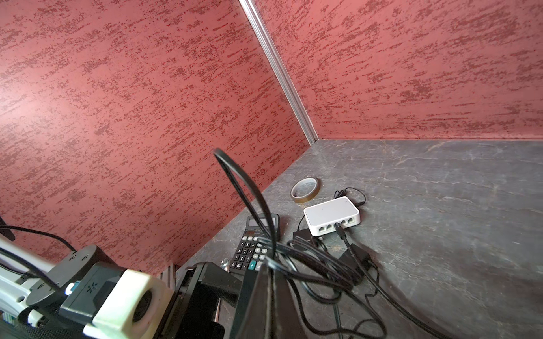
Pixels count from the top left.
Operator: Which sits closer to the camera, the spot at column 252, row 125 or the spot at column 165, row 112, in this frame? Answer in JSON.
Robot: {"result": "spot at column 165, row 112"}
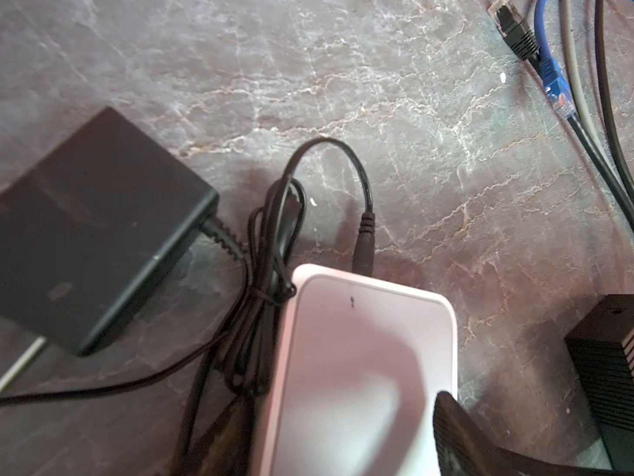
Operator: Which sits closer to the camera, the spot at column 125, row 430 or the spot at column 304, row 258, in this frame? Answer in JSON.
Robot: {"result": "spot at column 125, row 430"}
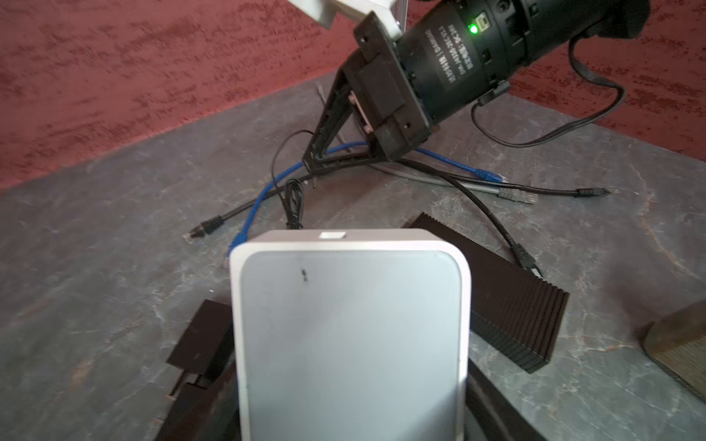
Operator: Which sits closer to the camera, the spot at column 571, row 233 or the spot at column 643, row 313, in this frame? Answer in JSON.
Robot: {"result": "spot at column 643, row 313"}
